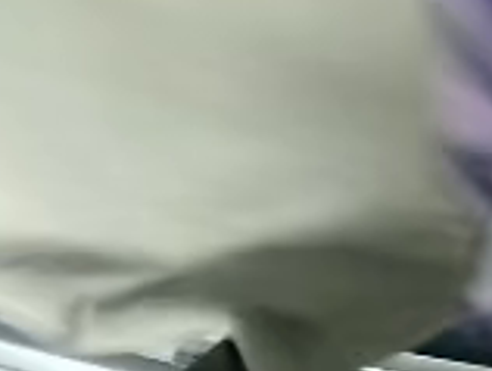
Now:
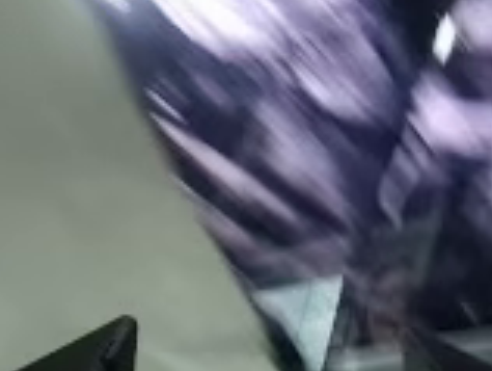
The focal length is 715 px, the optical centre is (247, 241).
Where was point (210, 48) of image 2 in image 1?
out of view
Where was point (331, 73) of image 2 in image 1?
out of view
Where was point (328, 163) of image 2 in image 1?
out of view
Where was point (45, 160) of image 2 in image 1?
out of view
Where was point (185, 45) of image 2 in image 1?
out of view
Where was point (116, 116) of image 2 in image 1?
out of view
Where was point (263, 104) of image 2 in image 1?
out of view
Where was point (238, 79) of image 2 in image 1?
out of view
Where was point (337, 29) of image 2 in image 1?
out of view
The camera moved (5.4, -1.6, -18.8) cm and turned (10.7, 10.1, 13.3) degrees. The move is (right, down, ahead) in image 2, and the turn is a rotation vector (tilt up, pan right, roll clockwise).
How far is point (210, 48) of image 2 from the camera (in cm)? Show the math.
In image 1: out of view, so can't triangulate
Estimated depth ≈ 25.6 cm
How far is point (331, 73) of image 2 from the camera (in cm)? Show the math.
In image 1: out of view, so can't triangulate
Estimated depth ≈ 25.2 cm
